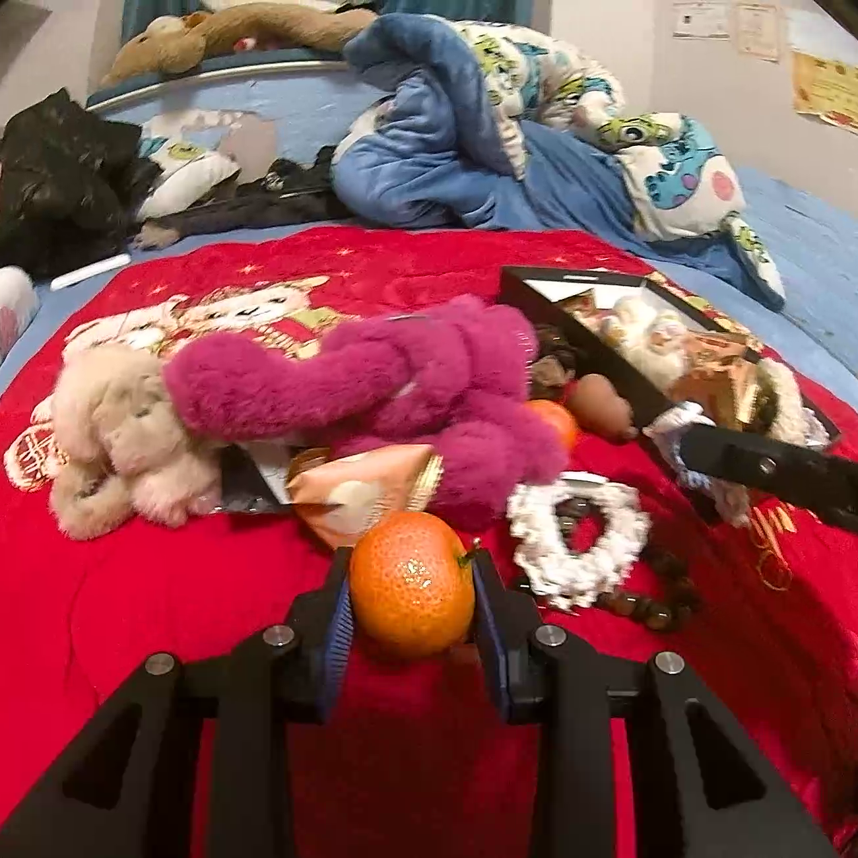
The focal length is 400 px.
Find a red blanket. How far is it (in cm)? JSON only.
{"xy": [81, 594], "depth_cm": 11.7}
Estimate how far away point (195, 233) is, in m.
0.687
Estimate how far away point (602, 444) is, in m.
0.227
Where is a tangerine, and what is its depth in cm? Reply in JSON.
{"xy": [412, 585], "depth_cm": 9.1}
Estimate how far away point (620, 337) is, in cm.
23.9
